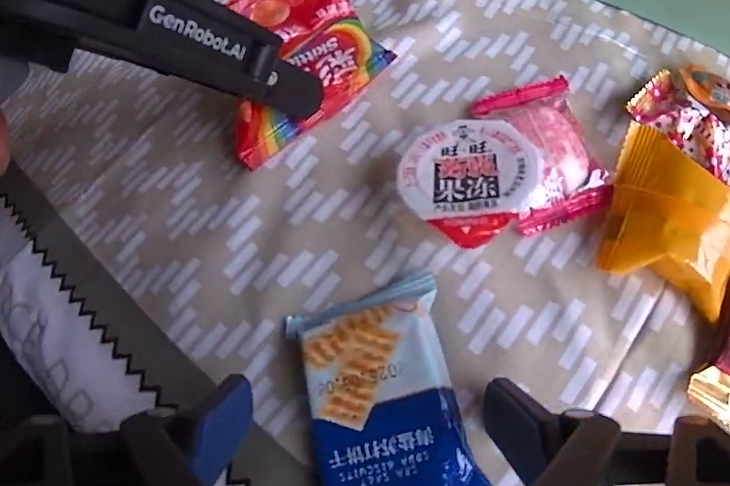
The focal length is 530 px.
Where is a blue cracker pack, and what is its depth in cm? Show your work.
Pixel: (390, 416)
Edge pixels: (311, 439), (455, 396)
Apparent span = √((455 - 311)² + (439 - 396)²) = 150 px
Actual span ≈ 4.7 cm
Distance from the camera = focal length × actual span / apparent span = 530 × 4.7 / 150 = 16.6 cm
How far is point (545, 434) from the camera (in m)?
0.100
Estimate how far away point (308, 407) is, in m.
0.173
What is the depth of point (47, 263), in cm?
22.3
